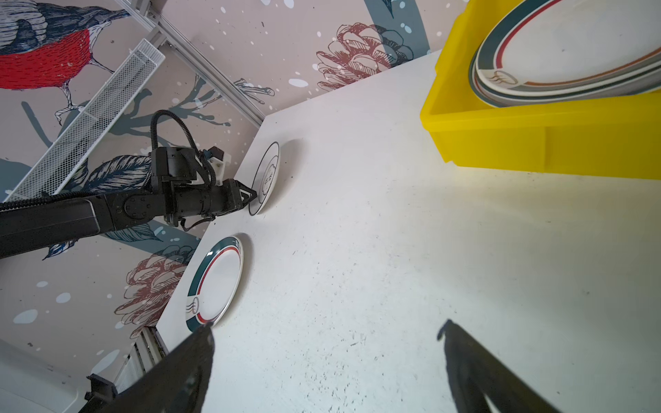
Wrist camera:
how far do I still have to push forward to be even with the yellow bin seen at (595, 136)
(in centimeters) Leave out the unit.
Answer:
12.0
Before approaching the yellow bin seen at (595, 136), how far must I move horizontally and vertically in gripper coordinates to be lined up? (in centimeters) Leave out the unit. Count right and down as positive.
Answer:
[21.1, -4.9]
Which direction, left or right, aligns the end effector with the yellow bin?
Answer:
right
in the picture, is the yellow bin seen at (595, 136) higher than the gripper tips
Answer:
yes
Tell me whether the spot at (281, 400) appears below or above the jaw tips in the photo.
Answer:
below
